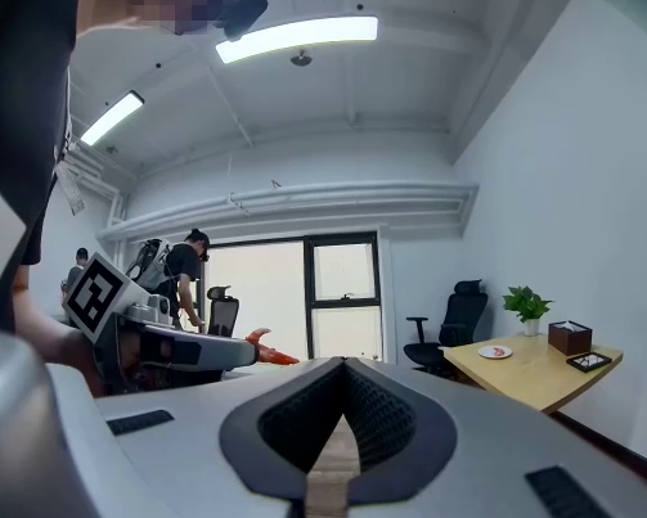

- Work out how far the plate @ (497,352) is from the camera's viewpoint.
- 2.0ft
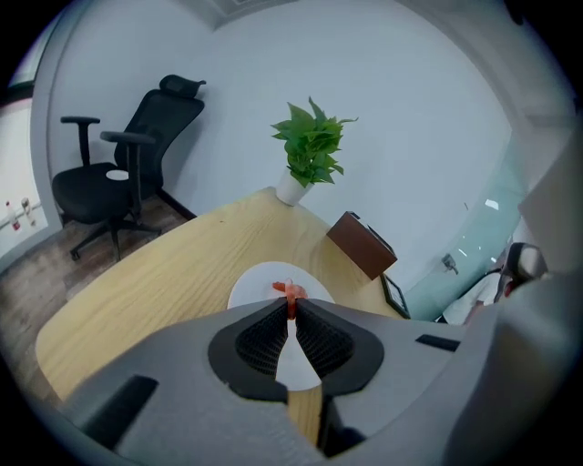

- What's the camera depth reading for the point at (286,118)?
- 2.2ft
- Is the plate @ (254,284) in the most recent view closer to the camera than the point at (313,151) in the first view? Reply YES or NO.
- YES
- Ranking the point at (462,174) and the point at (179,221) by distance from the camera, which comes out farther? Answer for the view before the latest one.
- the point at (179,221)
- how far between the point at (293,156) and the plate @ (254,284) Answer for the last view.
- 1.1ft
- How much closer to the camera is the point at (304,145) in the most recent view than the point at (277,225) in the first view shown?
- 7.1ft
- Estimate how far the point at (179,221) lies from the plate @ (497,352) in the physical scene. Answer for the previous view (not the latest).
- 11.6ft
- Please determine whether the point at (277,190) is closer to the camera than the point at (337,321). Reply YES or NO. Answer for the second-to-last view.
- YES
